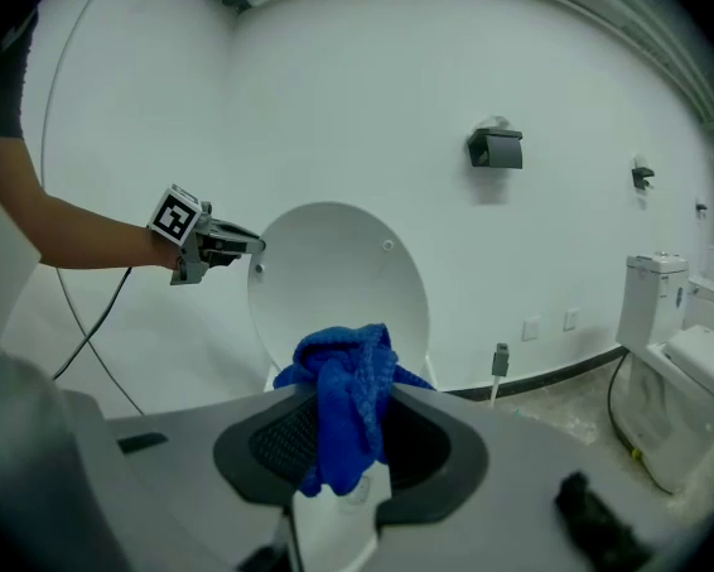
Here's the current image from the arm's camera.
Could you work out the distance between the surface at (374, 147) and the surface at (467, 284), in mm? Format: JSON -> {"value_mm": 617}
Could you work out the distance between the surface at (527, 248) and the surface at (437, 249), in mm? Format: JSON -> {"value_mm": 378}
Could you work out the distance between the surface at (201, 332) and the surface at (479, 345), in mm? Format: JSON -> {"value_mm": 1116}
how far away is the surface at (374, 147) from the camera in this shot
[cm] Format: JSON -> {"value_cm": 61.2}
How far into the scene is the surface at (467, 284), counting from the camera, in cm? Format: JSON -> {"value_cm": 66.2}
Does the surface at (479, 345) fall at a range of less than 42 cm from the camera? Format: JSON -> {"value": false}
